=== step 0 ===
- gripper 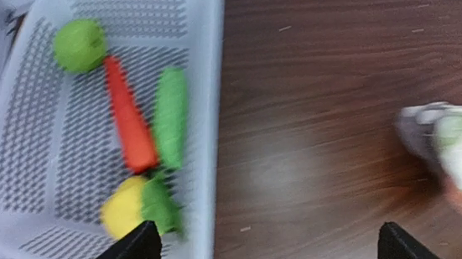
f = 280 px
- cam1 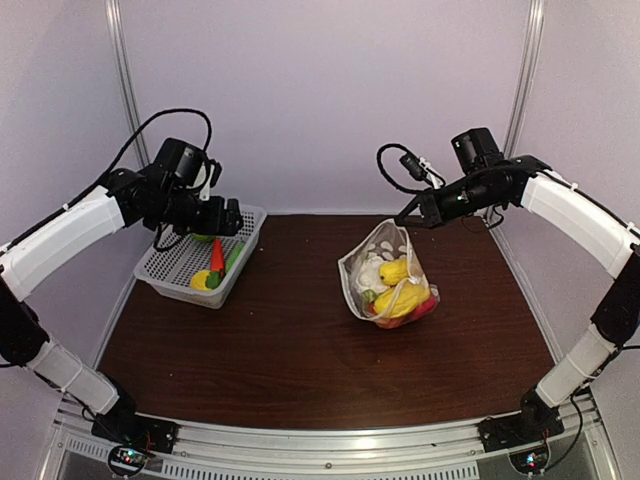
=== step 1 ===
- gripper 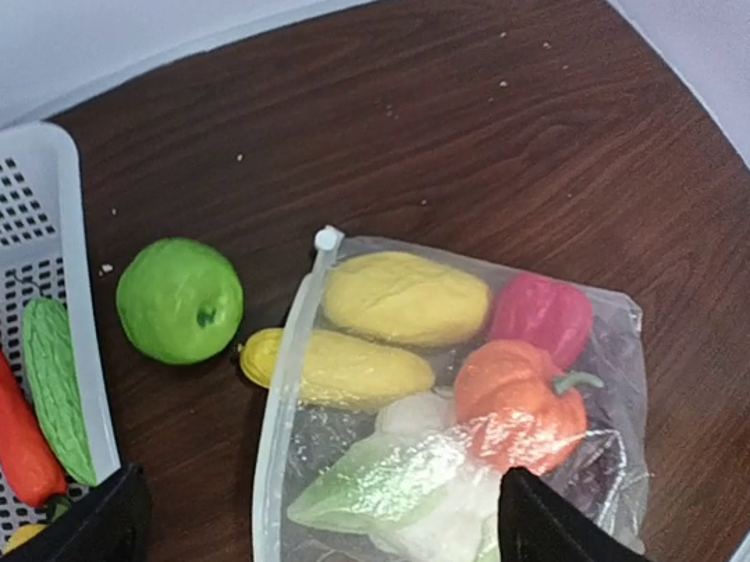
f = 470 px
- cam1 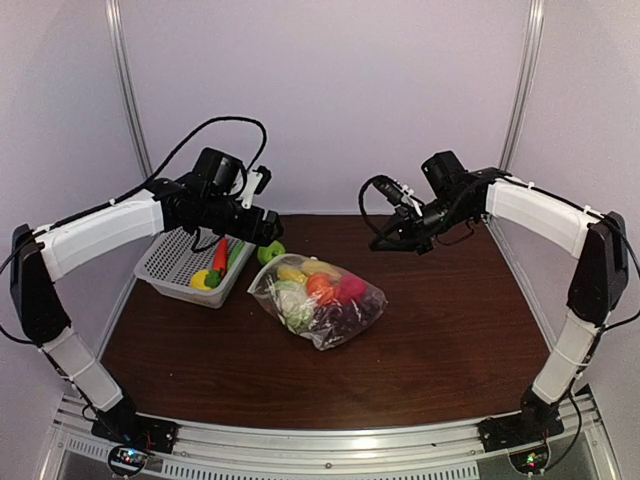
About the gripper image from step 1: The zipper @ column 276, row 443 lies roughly 115 millimetres from the fingertips.
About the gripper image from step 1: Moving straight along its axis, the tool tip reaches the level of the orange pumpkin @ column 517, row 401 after 98 millimetres.
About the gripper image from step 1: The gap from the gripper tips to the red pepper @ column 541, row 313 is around 231 millimetres.
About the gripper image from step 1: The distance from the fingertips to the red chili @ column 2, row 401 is 260 millimetres.
